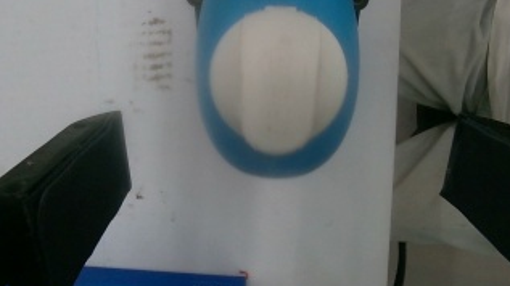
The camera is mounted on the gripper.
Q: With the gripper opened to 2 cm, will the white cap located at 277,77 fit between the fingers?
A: No
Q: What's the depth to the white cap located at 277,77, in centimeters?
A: 7.2 cm
